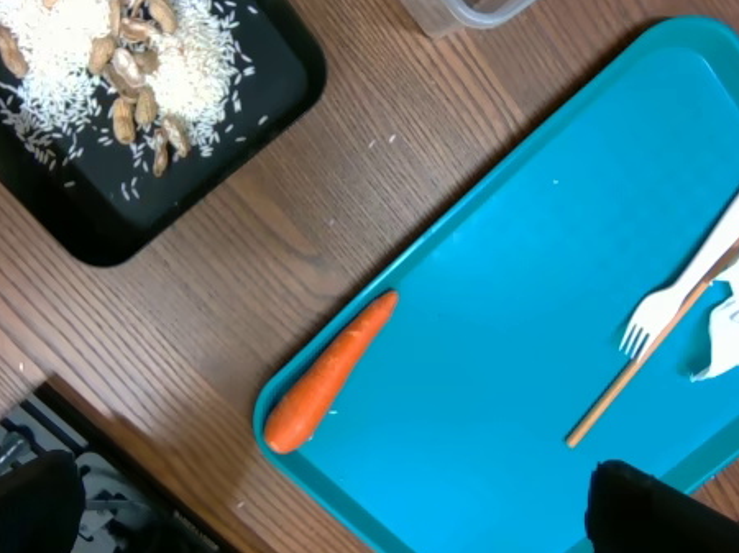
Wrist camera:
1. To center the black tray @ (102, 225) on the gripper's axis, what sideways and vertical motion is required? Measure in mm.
Move 151 mm to the left and 40 mm down.
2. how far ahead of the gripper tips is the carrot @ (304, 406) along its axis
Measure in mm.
Approximately 218 mm.
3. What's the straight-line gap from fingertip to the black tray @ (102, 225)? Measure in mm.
299 mm in a straight line.
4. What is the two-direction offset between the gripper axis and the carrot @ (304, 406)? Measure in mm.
In the gripper's own frame, pointing the fingers straight at the carrot @ (304, 406) calls for a shift of 22 mm to the left and 155 mm down.
